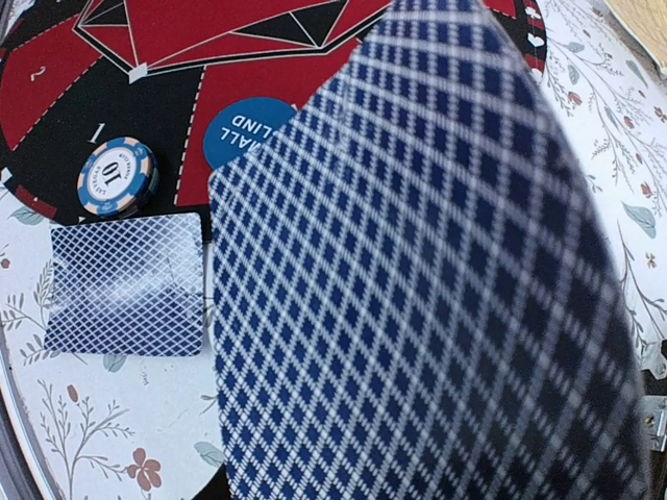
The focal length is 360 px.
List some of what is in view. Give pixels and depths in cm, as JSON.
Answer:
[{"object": "blue small blind button", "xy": [250, 130], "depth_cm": 15.7}]

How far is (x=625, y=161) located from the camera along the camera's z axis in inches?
6.79

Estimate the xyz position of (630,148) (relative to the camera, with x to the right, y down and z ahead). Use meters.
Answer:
(0.199, -0.067, 0.176)

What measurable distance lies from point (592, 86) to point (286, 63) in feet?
0.696

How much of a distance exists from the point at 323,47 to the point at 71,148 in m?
0.155

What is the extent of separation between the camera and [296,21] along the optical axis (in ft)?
0.612

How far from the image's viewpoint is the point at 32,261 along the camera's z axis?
14.0cm

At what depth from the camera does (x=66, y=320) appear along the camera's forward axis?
5.21 inches

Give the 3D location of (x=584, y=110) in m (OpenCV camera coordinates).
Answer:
(0.163, -0.090, 0.182)

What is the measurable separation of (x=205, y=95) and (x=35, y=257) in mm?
127

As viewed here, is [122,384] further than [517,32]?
No

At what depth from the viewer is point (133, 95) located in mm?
168

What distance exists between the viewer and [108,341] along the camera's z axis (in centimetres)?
13.0

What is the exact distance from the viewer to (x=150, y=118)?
163mm

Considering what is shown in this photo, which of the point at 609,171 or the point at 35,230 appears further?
the point at 609,171

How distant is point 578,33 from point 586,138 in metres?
0.125

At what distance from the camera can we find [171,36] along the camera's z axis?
0.597ft

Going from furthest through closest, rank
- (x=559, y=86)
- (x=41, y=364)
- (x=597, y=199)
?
1. (x=559, y=86)
2. (x=597, y=199)
3. (x=41, y=364)
